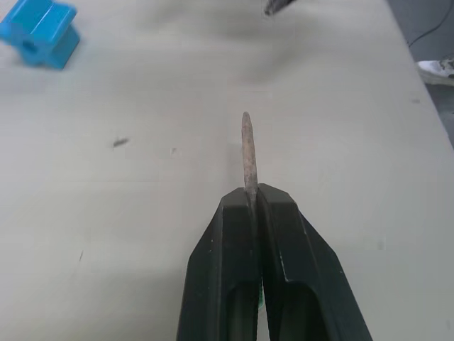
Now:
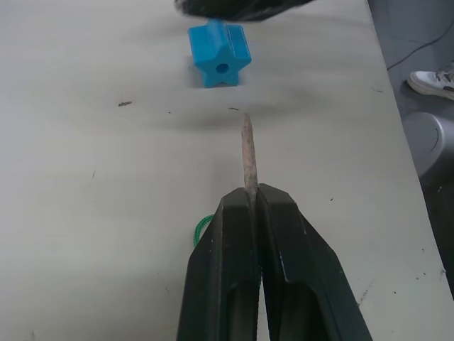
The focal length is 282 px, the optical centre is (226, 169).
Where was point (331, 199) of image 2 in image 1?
[371, 227]
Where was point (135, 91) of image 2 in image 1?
[135, 119]
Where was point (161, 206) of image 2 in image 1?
[176, 254]
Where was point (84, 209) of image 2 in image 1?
[87, 266]
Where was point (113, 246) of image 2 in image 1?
[123, 310]
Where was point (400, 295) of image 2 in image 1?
out of view
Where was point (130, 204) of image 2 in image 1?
[139, 255]
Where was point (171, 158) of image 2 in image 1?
[182, 195]
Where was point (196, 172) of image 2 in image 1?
[213, 209]
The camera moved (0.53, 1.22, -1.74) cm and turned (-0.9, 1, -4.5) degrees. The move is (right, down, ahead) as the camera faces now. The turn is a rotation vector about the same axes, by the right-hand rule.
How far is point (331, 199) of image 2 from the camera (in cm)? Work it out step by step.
In image 1: (371, 227)
Lens distortion: small
Corrected for the turn = (371, 227) rotated by (0.9, -1, 4.5) degrees = (360, 233)
Parallax in y = 233 - 199 = 34 px
Pixels from centre = 233 - 169 = 64 px
Depth = (focal length × move down - pixels from centre × move ahead) / parallax = (282 × 1.22 - 64 × (-1.74)) / 34 = (344.04 - (-111.36)) / 34 = 455.4 / 34 = 13.4 cm
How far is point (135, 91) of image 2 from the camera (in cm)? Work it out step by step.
In image 1: (135, 119)
Lens distortion: small
Corrected for the turn = (135, 119) rotated by (0.9, -1, 4.5) degrees = (134, 107)
Parallax in y = 107 - 91 = 16 px
Pixels from centre = 107 - 169 = -62 px
Depth = (focal length × move down - pixels from centre × move ahead) / parallax = (282 × 1.22 - (-62) × (-1.74)) / 16 = (344.04 - 107.88) / 16 = 236.16 / 16 = 14.8 cm
